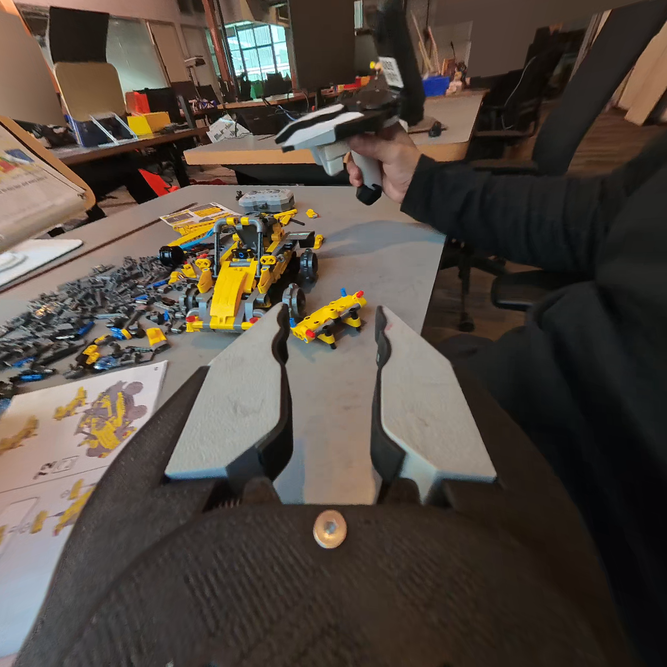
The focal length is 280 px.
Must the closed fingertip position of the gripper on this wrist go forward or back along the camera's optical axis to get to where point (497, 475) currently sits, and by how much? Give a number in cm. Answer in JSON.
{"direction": "back", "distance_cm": 9.0}

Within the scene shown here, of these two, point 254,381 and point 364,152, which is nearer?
point 254,381

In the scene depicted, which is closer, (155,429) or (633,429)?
(155,429)

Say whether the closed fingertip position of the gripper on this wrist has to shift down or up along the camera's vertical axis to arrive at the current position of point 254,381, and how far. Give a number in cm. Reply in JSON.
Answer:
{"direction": "down", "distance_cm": 3.0}

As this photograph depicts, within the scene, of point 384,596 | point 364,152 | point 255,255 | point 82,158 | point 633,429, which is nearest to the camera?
point 384,596

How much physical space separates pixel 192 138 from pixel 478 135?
6.502ft

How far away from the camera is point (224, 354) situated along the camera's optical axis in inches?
3.83

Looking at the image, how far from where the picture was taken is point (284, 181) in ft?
2.582

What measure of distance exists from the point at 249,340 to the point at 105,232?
2.212 feet

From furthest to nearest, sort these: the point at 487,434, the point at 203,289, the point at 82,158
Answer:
1. the point at 82,158
2. the point at 203,289
3. the point at 487,434

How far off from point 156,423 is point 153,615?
4.2 centimetres

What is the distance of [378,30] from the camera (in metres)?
0.301

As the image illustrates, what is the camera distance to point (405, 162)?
14.42 inches

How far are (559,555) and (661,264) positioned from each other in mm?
210

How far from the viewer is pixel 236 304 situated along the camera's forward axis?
0.264 meters

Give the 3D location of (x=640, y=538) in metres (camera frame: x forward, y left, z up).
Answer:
(0.123, -0.135, -0.090)

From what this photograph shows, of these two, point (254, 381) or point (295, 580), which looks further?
point (254, 381)

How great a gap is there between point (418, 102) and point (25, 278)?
0.633 m

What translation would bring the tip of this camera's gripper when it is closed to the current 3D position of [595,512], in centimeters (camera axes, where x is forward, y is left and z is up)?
(-1.2, -13.1, -10.5)

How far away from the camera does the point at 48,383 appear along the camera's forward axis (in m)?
0.260

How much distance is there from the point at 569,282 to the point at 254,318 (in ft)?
1.281

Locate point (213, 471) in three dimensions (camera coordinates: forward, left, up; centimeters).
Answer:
(6.3, 2.7, -3.1)

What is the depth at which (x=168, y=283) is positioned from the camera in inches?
14.91

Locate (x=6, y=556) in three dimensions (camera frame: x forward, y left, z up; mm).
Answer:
(146, 171, -117)

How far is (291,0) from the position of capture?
0.921 metres

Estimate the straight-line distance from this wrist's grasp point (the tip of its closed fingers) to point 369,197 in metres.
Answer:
0.324

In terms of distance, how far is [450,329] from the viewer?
4.103 ft
